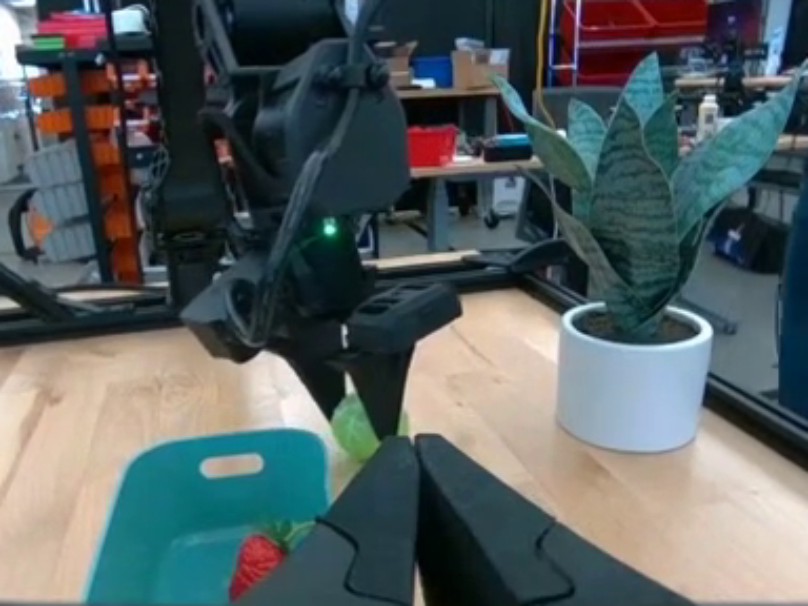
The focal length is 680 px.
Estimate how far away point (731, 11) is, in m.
3.561
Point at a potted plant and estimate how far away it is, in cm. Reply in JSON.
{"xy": [651, 192], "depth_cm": 37.2}
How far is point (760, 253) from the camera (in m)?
3.413
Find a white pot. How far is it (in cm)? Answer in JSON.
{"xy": [628, 386], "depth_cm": 42.8}
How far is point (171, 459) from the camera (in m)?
0.361
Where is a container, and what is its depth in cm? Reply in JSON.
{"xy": [184, 518], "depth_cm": 37.0}
